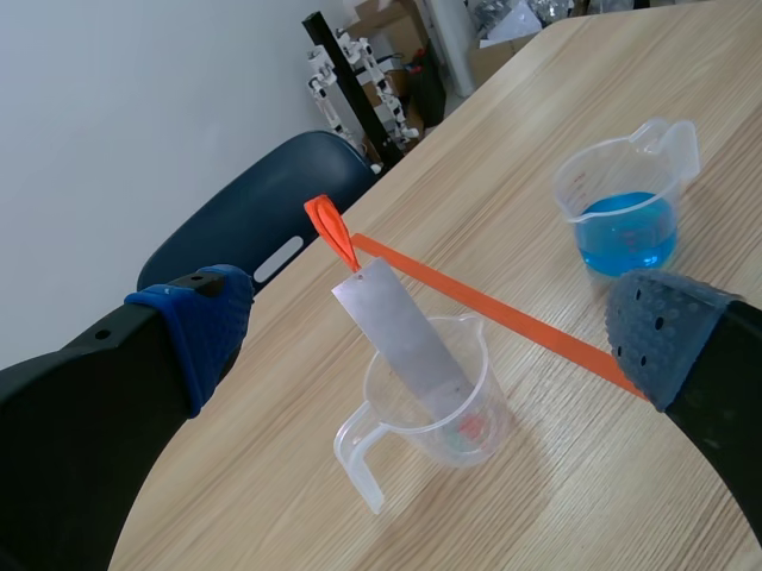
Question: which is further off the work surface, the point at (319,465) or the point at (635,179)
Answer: The point at (635,179).

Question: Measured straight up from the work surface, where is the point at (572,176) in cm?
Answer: Approx. 7.4 cm.

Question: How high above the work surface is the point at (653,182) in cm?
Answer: Approx. 4.5 cm.

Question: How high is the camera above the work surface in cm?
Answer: Approx. 33.2 cm.

